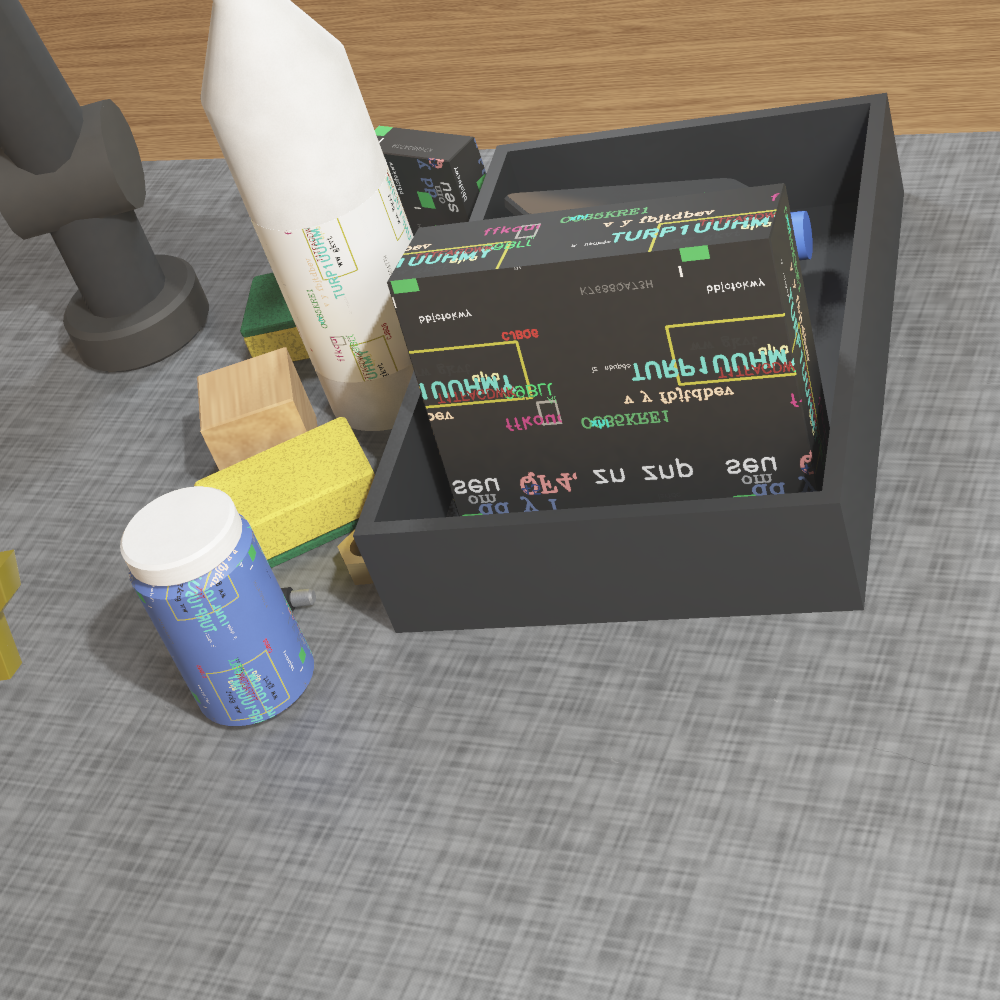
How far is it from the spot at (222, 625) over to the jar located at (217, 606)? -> 1.3 cm
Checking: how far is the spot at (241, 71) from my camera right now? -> 108.5 cm
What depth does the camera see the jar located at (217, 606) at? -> 100.4 cm
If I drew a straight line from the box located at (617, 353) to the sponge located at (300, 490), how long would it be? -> 22.6 cm
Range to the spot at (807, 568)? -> 99.0 cm
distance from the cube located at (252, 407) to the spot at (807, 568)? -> 37.5 cm
